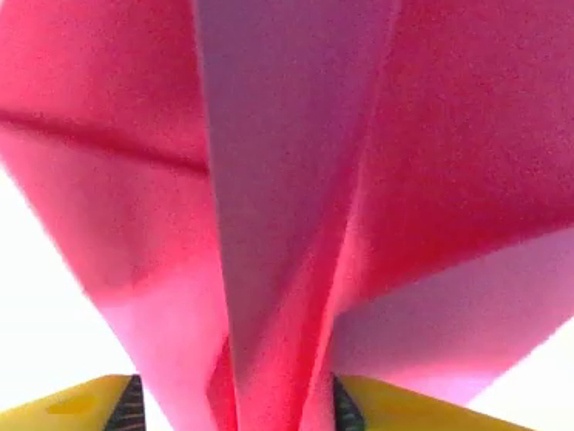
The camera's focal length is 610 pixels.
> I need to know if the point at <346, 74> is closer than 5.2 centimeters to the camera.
no
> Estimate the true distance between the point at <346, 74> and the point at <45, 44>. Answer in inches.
about 1.7 inches
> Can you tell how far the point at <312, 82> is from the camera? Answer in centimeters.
about 8.2 centimeters
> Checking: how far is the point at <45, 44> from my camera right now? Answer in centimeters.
about 8.3 centimeters
